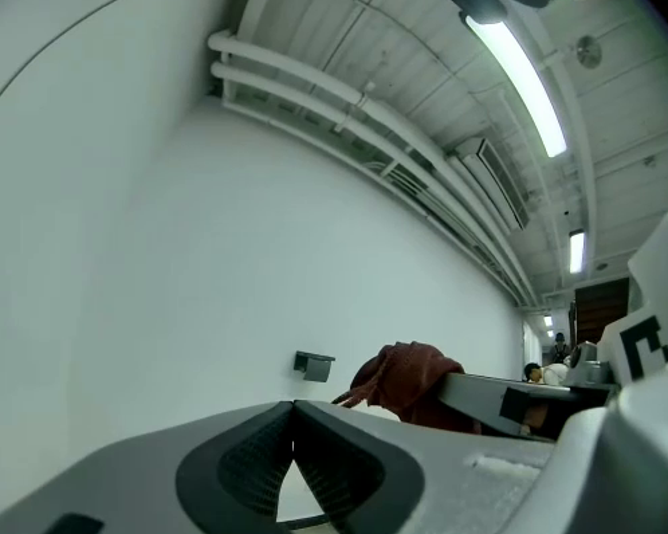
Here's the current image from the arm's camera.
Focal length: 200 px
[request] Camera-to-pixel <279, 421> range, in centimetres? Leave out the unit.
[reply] 7.7
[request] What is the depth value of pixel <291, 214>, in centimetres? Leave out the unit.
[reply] 117.9
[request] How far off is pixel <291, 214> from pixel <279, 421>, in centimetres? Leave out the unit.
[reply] 119.0
